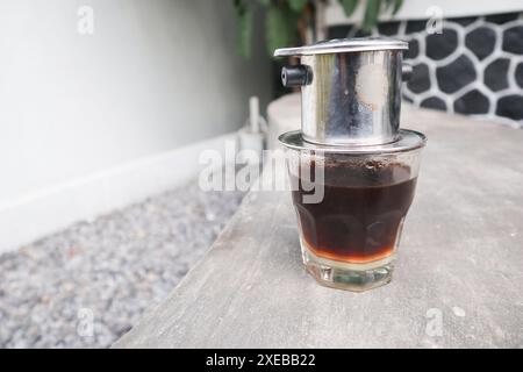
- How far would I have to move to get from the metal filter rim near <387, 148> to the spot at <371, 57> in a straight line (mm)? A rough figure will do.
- 53 mm
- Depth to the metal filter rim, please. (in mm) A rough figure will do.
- It's about 347 mm away.
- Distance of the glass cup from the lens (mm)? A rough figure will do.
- That's 370 mm.
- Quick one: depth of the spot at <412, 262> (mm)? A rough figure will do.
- I'd say 409 mm.
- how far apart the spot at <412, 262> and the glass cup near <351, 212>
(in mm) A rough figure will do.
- Approximately 71 mm.
